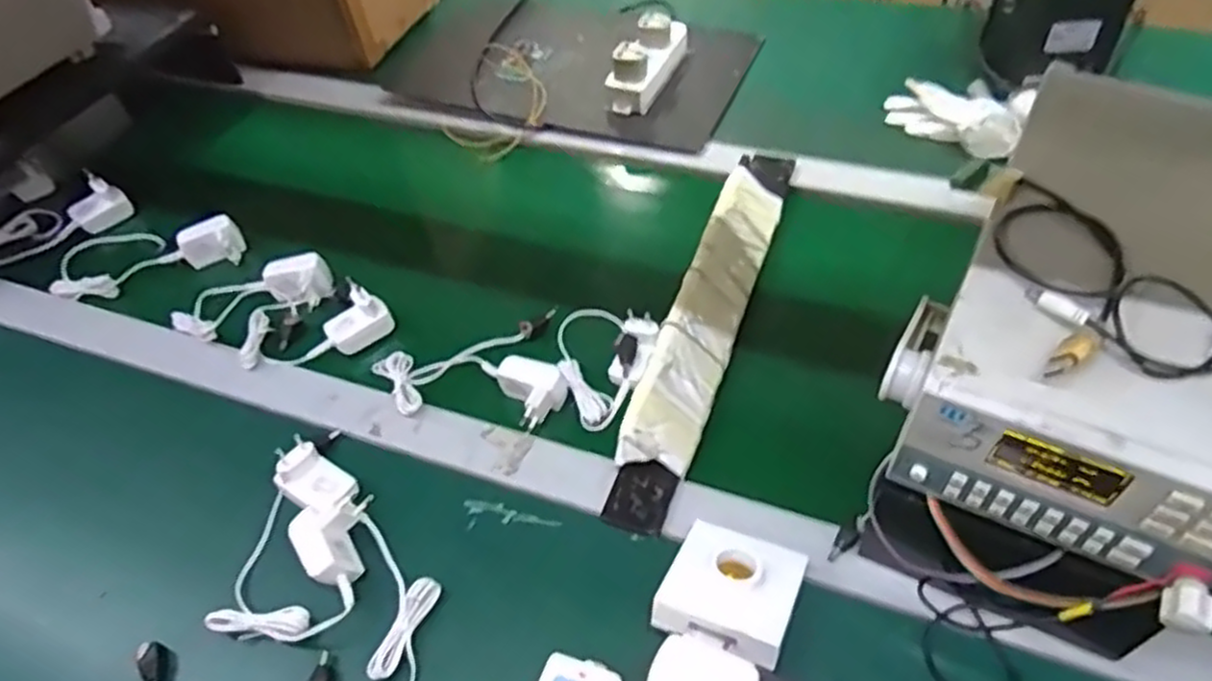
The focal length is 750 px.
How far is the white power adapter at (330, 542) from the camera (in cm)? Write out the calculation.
Edges: (333, 504), (332, 585)
Real size ≈ 6.2 cm
Size in pixels = √((333 − 332)² + (585 − 504)²) = 81 px
Distance = focal length × real size / size in pixels = 750 × 6.2 / 81 = 57.4 cm
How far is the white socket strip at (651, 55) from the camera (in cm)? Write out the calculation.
Edges: (671, 18), (609, 112)
Real size ≈ 14.4 cm
Size in pixels = √((671 − 609)² + (112 − 18)²) = 113 px
Distance = focal length × real size / size in pixels = 750 × 14.4 / 113 = 95.6 cm
